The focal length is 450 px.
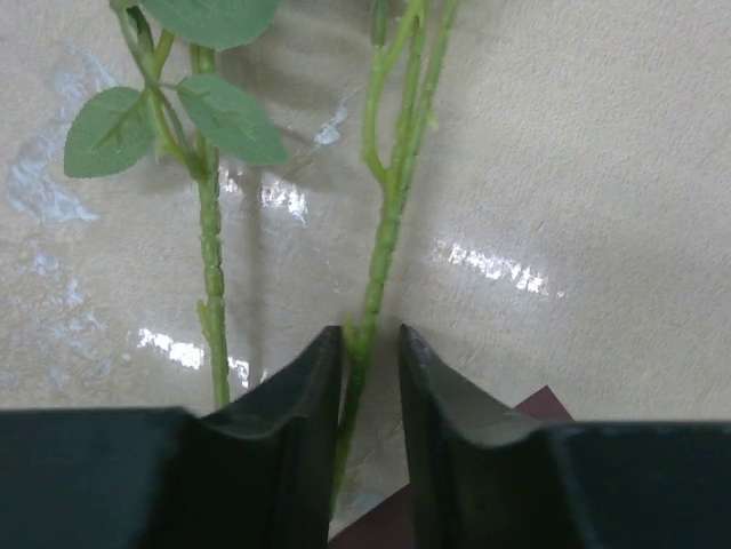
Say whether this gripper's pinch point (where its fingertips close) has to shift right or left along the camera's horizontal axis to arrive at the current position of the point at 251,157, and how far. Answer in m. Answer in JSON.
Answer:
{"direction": "left", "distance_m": 0.030}

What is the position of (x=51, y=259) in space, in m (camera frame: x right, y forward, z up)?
(-0.111, 0.153, 0.008)

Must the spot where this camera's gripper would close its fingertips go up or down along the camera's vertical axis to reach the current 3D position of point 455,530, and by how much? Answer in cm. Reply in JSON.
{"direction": "down", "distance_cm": 1.8}

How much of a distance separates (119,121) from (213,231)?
42 millimetres

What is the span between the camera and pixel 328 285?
0.15m

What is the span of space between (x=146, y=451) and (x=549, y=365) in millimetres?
144

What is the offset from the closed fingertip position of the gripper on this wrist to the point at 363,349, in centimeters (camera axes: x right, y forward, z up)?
(-0.2, 0.3, -0.5)

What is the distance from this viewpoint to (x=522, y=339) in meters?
0.15

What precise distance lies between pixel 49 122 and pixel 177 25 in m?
0.08

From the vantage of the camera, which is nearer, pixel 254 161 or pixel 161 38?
pixel 254 161

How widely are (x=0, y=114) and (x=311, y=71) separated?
0.10 m

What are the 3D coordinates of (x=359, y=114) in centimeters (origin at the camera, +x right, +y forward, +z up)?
(-0.5, 14.6, 5.4)

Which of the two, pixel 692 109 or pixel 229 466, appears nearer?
pixel 229 466

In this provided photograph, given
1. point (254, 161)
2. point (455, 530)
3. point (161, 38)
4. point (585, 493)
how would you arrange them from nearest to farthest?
point (585, 493) < point (455, 530) < point (254, 161) < point (161, 38)

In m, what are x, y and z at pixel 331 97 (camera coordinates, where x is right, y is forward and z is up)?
(-0.014, 0.146, 0.060)

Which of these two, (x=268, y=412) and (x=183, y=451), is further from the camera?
(x=268, y=412)

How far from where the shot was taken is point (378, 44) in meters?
0.14

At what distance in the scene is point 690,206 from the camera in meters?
0.15

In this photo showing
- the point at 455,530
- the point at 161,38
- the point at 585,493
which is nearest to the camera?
the point at 585,493

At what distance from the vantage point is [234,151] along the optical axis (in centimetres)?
11.5

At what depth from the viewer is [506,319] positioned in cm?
15.2

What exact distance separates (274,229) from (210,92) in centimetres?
4.8

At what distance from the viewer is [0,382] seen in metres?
0.16

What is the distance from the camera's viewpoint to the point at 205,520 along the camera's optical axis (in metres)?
0.04

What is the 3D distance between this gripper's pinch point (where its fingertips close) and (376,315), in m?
0.007

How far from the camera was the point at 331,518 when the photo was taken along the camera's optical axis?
0.16 m

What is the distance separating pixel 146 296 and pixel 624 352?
164 millimetres
